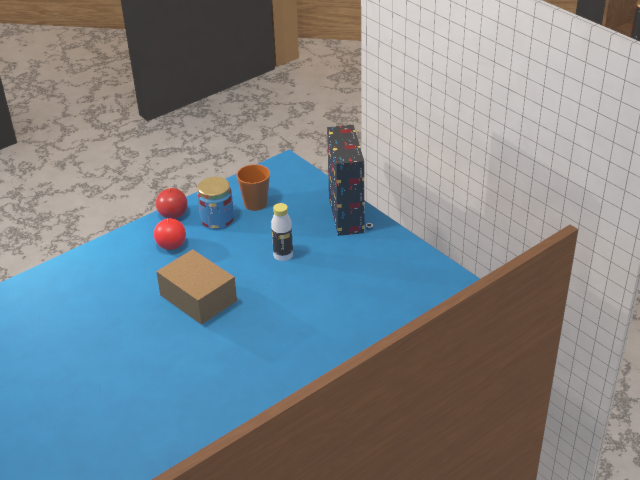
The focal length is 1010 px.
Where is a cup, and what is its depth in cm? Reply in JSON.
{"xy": [254, 186], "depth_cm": 232.3}
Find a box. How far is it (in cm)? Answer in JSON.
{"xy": [346, 179], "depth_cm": 220.1}
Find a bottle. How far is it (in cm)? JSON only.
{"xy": [282, 233], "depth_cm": 218.3}
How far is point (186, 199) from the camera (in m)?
2.349
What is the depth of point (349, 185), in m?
2.212
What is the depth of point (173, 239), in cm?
223.3
